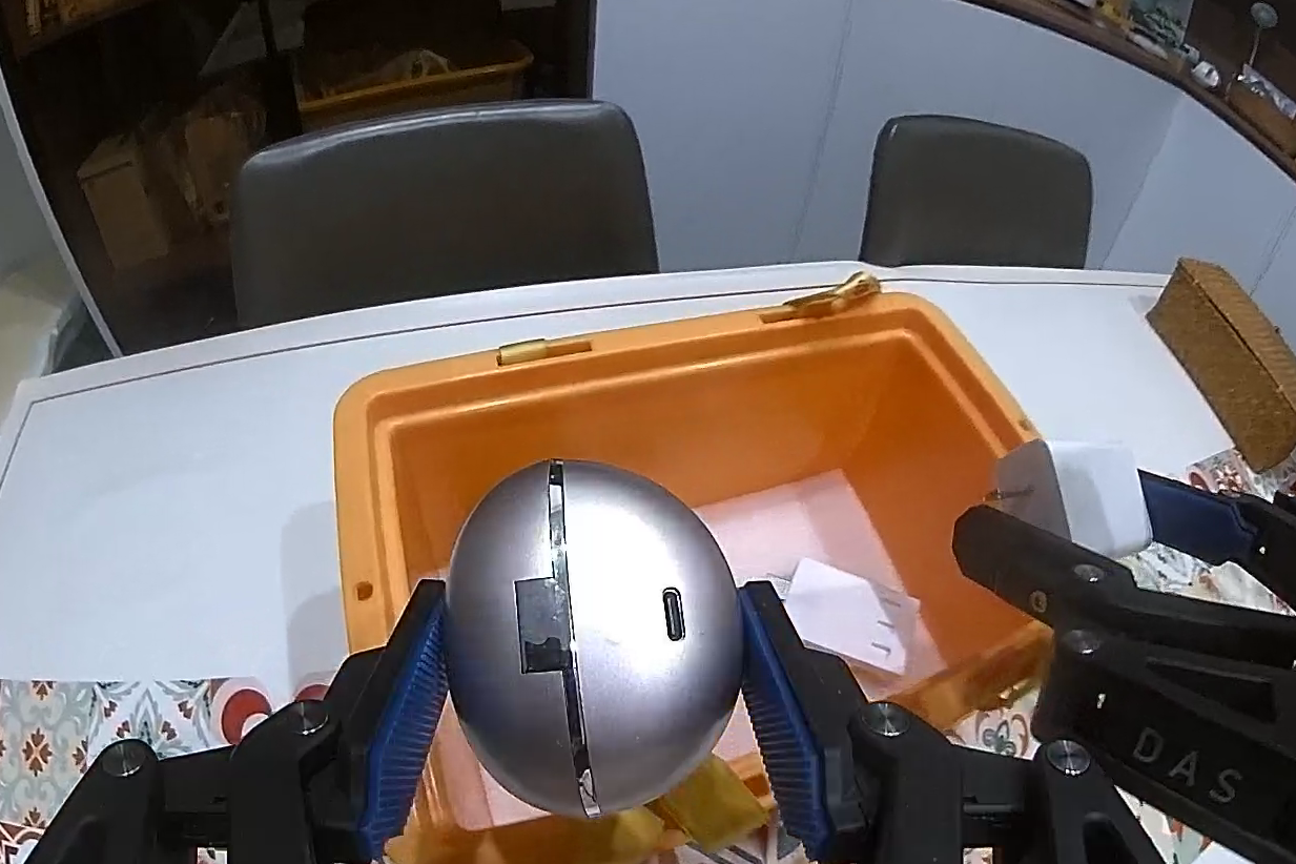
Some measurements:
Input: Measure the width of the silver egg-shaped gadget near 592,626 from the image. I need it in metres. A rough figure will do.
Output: Roughly 0.05 meters.
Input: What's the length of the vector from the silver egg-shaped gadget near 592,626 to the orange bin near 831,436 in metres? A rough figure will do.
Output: Just about 0.30 meters.
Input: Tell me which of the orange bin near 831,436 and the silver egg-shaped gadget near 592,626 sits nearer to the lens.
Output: The silver egg-shaped gadget is closer.
